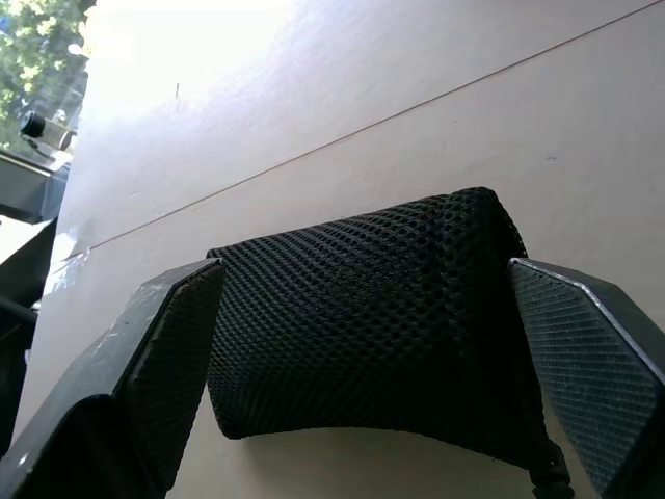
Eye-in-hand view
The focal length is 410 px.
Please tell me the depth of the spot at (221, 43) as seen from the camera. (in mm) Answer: around 351 mm
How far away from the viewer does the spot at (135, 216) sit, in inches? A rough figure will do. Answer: around 13 in
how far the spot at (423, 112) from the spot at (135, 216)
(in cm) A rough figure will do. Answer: around 26 cm
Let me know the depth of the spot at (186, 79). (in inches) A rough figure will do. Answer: around 15 in
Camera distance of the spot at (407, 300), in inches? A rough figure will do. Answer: around 5 in
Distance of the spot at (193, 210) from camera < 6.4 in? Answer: no
